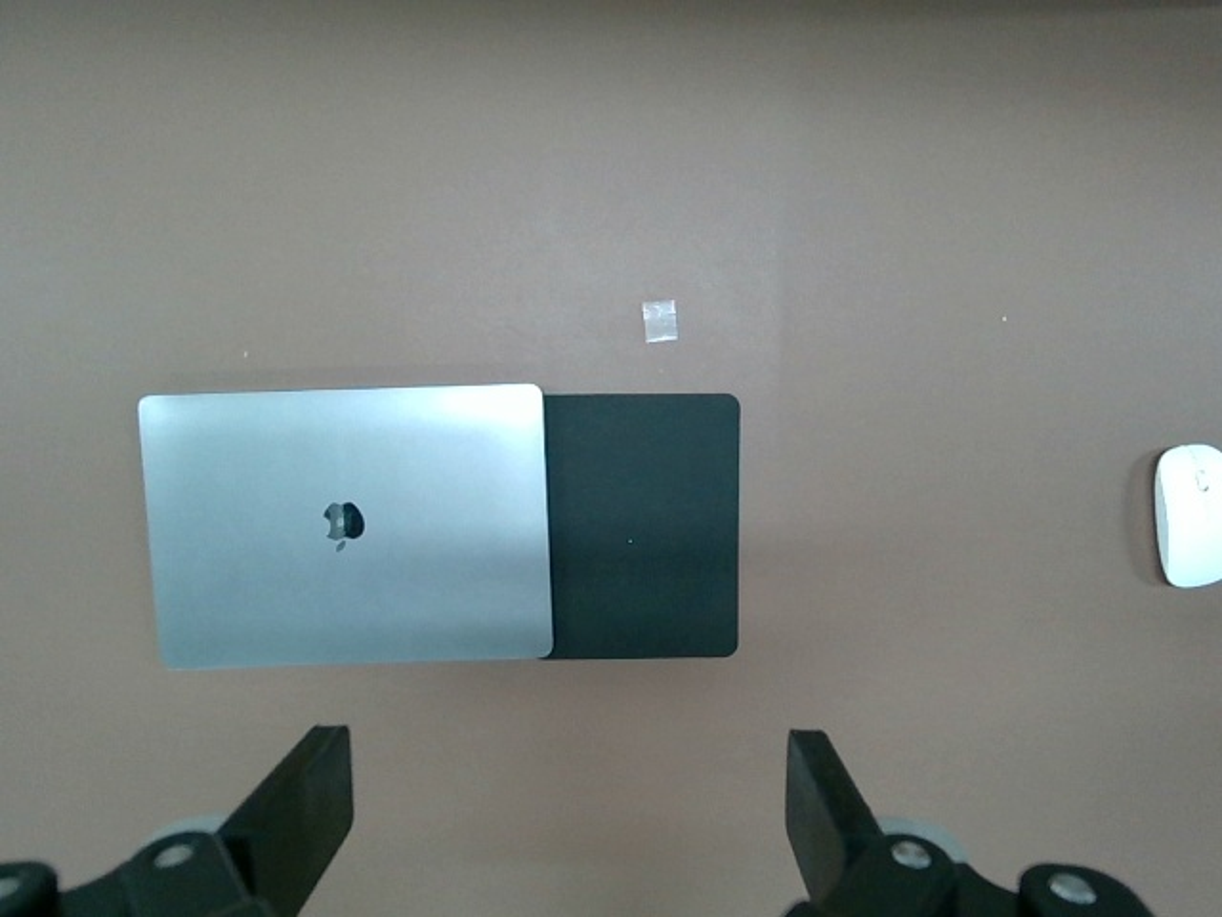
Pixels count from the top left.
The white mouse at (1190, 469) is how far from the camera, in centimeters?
That's 56.2cm.
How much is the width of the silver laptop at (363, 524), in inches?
It measures about 8.2in.
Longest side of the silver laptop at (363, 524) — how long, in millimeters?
About 302mm, I think.
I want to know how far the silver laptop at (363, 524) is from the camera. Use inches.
The depth is 21.9in.
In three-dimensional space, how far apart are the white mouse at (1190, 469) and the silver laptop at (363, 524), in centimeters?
Approximately 63.2cm.
